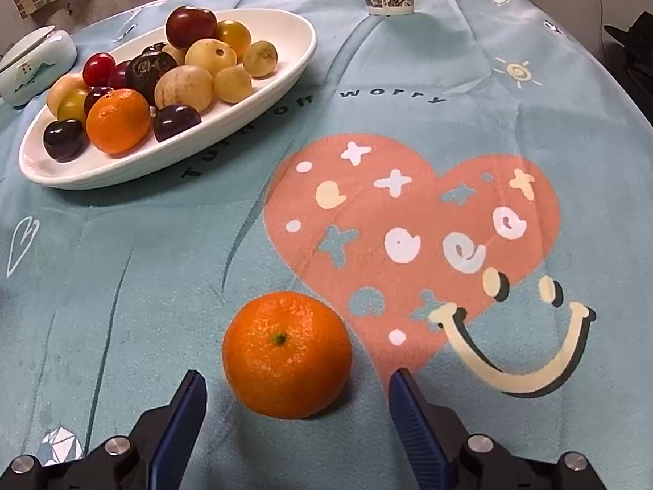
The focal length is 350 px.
What does the orange at pixel (286, 348) measure across? (Unit: inches) Use a full sentence.
A grasp on the orange at pixel (286, 348) requires a jaw opening of about 1.7 inches.
In terms of distance to the camera, which is greater: the white plate or the orange at pixel (286, 348)? Use a full sentence.
When the white plate and the orange at pixel (286, 348) are compared by camera distance, the farther is the white plate.
Give the 3D distance separating the red fruit at pixel (97, 70) and the orange at pixel (286, 348). (Unit: inches) Use a full sentence.
Going straight from the red fruit at pixel (97, 70) to the orange at pixel (286, 348) covers 11.1 inches.
What's the distance from my viewpoint to the red fruit at pixel (97, 70)? (Unit: inches) Use a full sentence.
The red fruit at pixel (97, 70) lies at roughly 8.5 inches from the camera.
